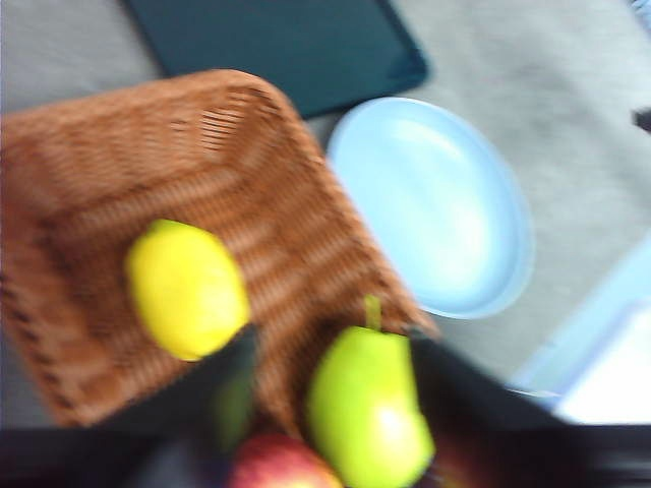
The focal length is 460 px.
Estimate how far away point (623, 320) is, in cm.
48.4
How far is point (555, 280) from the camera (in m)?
0.459
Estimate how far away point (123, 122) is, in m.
0.265
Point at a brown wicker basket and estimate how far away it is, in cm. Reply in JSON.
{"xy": [71, 163], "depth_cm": 26.1}
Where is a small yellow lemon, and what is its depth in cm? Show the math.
Pixel: (186, 289)
Endpoints: (140, 321), (229, 253)
Apparent size = √((229 − 140)² + (321 − 253)²) = 112 px
Actual size ≈ 5.8 cm
Distance = focal length × actual size ÷ apparent size = 460 × 5.8 ÷ 112 = 23.8 cm
